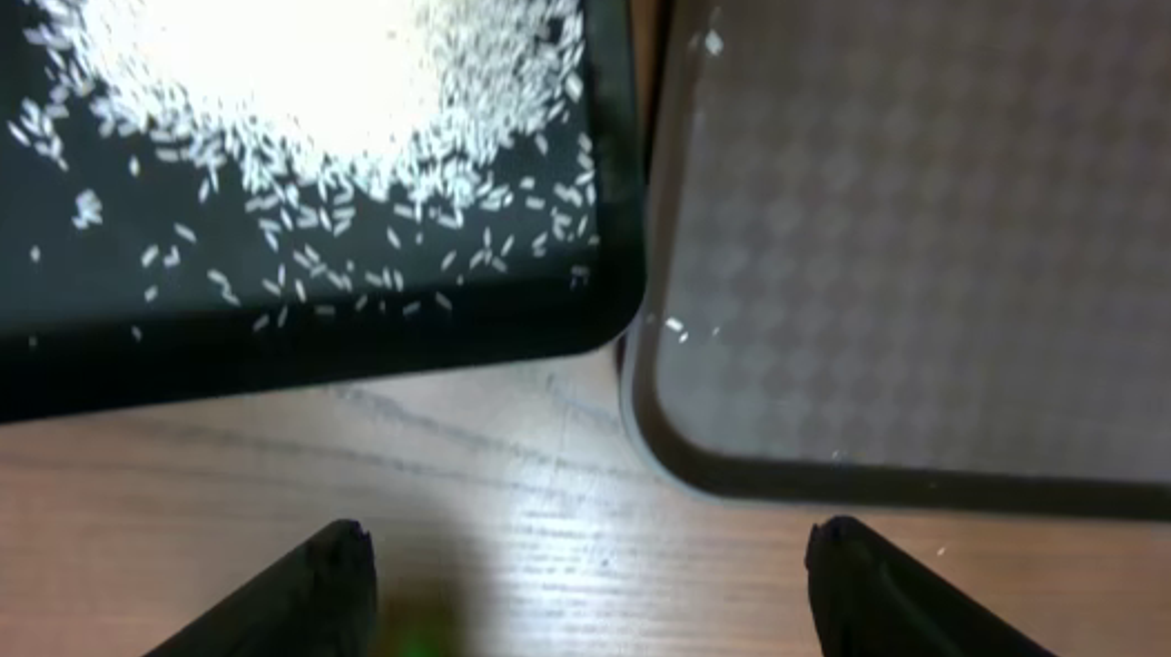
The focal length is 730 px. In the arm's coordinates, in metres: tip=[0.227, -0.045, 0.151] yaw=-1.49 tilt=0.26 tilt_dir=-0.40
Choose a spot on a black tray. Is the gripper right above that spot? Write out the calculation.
Black tray: at (54, 344)
Going straight down, the gripper lands at: (527, 298)
Error right in the image ≈ -0.157 m
Error up in the image ≈ -0.013 m
Image right, in the arm's axes = (cos(yaw), sin(yaw)) = (cos(-1.49), sin(-1.49)) = (0.081, -0.997)
Image up, in the arm's axes = (-sin(yaw), cos(yaw)) = (0.997, 0.081)
Move = error right * image right + error up * image up = -0.157 * (0.081, -0.997) + (-0.013) * (0.997, 0.081) = (-0.026, 0.155) m
Target = tip + move = (0.227, -0.045) + (-0.026, 0.155) = (0.201, 0.110) m
Distance to move = sqrt((-0.026)^2 + 0.155^2) = 0.157 m
Lined up (within 0.02 m)? 0.157 >= 0.02, so no
